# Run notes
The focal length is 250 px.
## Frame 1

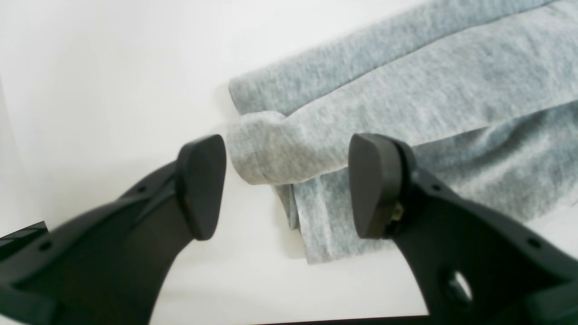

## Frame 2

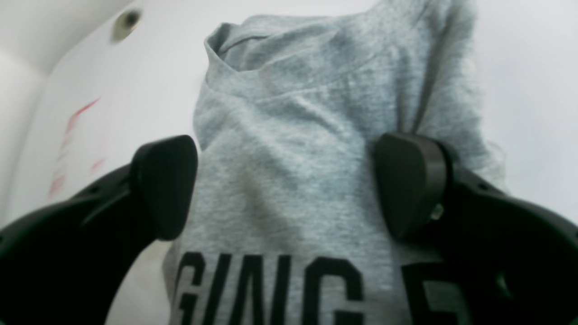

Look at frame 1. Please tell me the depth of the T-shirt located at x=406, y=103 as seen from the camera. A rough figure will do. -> The T-shirt located at x=406, y=103 has a depth from the camera of 14 cm.
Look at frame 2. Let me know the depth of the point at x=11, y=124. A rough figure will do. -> Along the camera's viewing axis, the point at x=11, y=124 is 36 cm out.
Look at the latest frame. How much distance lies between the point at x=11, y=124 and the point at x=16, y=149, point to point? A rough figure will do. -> The 3D distance between the point at x=11, y=124 and the point at x=16, y=149 comes to 5 cm.
